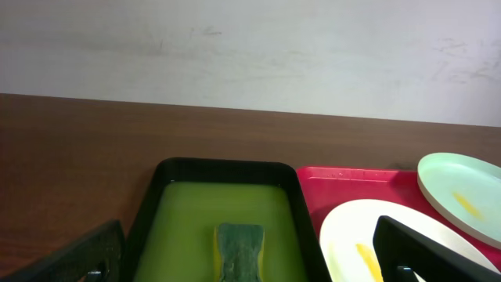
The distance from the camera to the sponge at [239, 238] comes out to 259 millimeters.
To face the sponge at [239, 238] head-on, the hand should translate 12 millimeters to the left and 131 millimeters down.
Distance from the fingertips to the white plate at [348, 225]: 264 millimeters.
